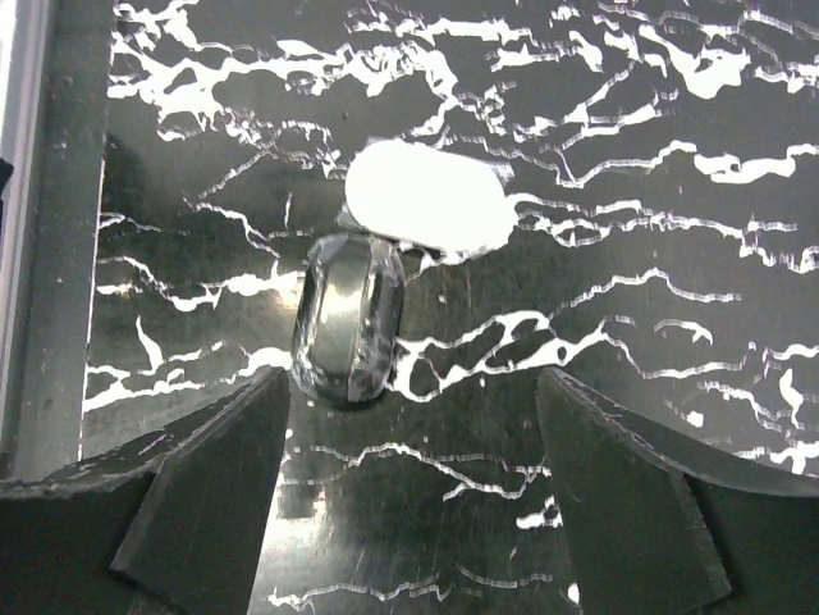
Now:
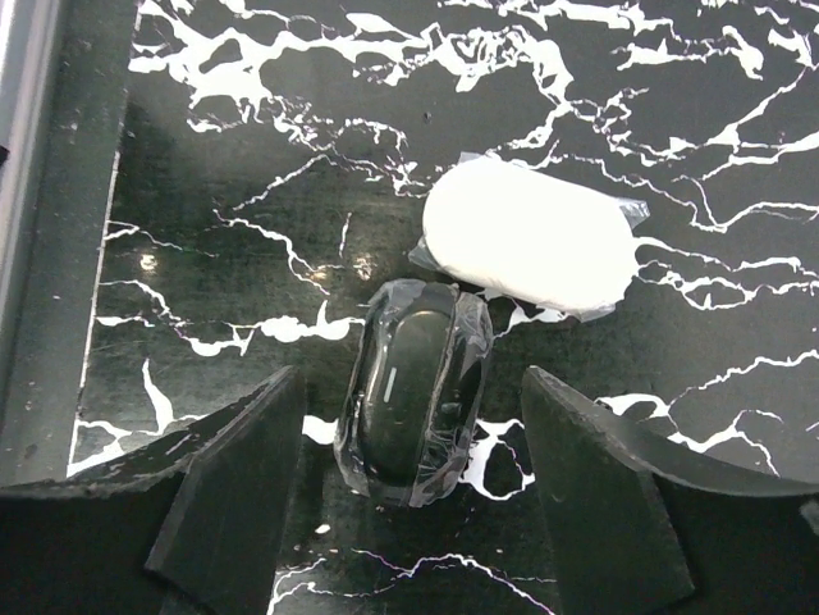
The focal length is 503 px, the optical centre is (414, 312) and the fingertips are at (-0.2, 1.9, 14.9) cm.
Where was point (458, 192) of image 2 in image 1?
[369, 168]
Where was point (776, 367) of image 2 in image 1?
[628, 285]
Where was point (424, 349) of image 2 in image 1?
[349, 282]
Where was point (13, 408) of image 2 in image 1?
[30, 370]
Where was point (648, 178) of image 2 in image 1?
[520, 151]
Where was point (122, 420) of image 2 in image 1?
[123, 364]
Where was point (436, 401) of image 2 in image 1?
[361, 320]
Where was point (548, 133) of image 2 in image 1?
[441, 123]
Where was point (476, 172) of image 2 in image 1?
[382, 152]
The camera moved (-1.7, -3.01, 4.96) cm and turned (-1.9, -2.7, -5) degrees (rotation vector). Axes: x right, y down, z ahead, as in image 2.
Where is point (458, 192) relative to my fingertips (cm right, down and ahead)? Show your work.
Match in image 1: (369, 168)
Lens distortion: small
Corrected for the turn = (369, 168) rotated by (1.9, 2.7, 5) degrees = (406, 148)
Parallax in x = 406 - 458 = -52 px
Pixels from centre = 406 - 414 = -8 px
Depth = (focal length * move right - pixels from centre * move ahead) / parallax = (503 * (-1.7) - (-8) * 4.96) / (-52) = (-855.1 - (-39.68)) / (-52) = -815.42 / (-52) = 15.7 cm
Right of the camera = (x - centre x) * depth / focal length = (458 - 414) * 15.7 / 503 = 1.4 cm
Down from the camera = (y - centre y) * depth / focal length = (192 - 312) * 15.7 / 503 = -3.7 cm
From the fingertips = (right, down, depth) - fingertips = (1.4, -3.7, 15.7) - (-0.2, 1.9, 14.9) = (1.6, -5.6, 0.8) cm
Would the fingertips close on that exact spot? no
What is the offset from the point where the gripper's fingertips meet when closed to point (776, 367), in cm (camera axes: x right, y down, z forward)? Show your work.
Match in image 1: (628, 285)
Lens distortion: small
Corrected for the turn = (628, 285) rotated by (1.9, 2.7, 5) degrees = (659, 288)
Parallax in x = 659 - 776 = -117 px
Pixels from centre = 659 - 414 = 245 px
Depth = (focal length * move right - pixels from centre * move ahead) / parallax = (503 * (-1.7) - 245 * 4.96) / (-117) = (-855.1 - 1215.2) / (-117) = -2070.3 / (-117) = 17.7 cm
Right of the camera ~ 12.9 cm
Down from the camera ~ 1.9 cm
From the fingertips = (right, down, depth) - fingertips = (12.9, 1.9, 17.7) - (-0.2, 1.9, 14.9) = (13.1, 0.0, 2.8) cm
Would the fingertips close on that exact spot? no
